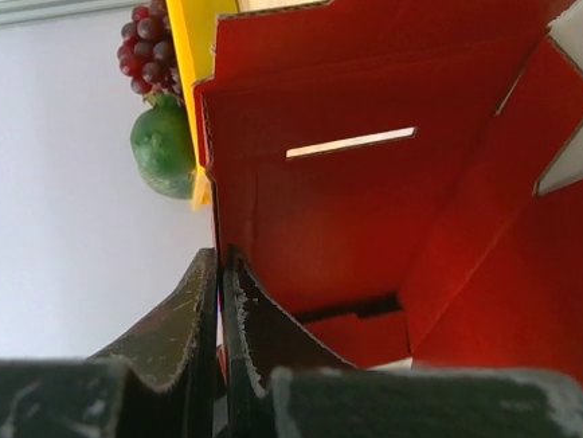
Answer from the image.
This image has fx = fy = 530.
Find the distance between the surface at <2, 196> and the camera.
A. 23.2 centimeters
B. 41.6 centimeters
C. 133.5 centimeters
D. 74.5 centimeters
D. 74.5 centimeters
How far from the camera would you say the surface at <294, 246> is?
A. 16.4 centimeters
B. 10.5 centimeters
A. 16.4 centimeters
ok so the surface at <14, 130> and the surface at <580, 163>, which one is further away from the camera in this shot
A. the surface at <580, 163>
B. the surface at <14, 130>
B. the surface at <14, 130>
